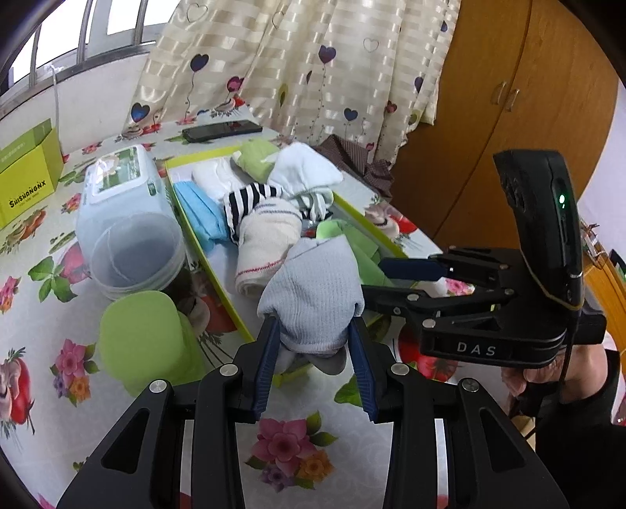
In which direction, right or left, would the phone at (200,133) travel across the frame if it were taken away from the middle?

left

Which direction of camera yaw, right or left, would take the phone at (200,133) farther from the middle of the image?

right

